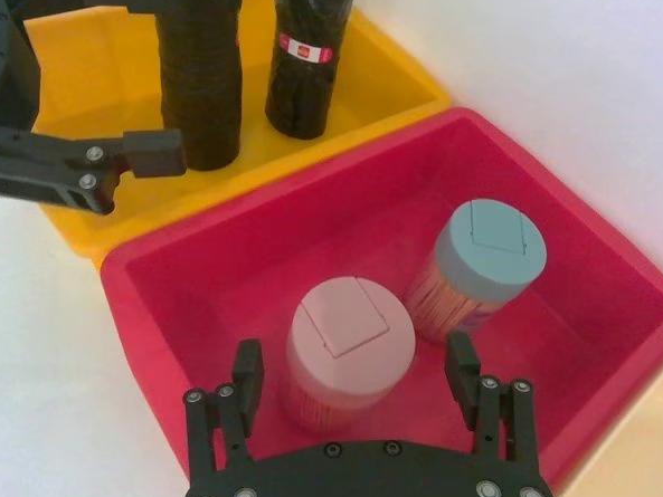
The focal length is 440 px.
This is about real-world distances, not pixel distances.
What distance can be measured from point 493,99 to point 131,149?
220 millimetres

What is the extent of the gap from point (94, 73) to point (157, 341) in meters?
0.21

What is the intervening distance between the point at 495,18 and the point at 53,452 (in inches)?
12.82

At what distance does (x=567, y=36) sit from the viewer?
22.4 centimetres

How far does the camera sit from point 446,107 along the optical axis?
0.906ft

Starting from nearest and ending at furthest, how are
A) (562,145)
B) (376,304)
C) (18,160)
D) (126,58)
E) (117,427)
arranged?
(18,160) < (376,304) < (117,427) < (562,145) < (126,58)

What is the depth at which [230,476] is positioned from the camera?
101 mm

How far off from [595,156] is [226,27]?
0.21 metres

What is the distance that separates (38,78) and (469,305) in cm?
20.3

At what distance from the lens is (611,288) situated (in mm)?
241

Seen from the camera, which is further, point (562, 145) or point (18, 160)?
point (562, 145)

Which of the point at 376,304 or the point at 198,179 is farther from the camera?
the point at 198,179

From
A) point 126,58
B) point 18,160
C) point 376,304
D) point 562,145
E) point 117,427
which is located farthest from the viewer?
point 126,58

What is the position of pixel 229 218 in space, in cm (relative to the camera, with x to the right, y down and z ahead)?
(-4.7, -1.4, 20.6)

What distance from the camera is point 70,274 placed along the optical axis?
0.819 ft

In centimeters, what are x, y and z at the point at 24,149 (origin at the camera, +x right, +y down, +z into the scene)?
(-9.5, -3.1, 13.5)

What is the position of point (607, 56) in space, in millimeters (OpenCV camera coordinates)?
(136, -95, 214)

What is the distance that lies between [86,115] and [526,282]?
29.8cm

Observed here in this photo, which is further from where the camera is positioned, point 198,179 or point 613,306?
point 198,179

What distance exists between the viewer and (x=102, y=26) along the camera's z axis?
27.1cm

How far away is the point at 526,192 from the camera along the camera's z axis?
25.9 centimetres

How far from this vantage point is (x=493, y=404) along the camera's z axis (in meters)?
0.14

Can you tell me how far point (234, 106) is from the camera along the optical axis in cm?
27.0
